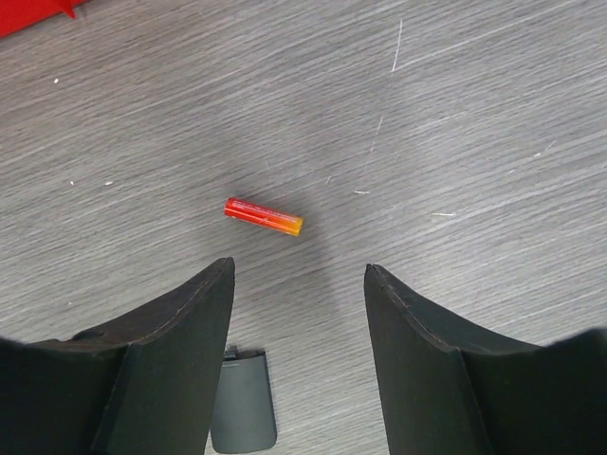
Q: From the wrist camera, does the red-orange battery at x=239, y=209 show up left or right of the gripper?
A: left
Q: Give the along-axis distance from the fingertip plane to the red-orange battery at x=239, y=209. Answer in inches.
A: 2.1 inches
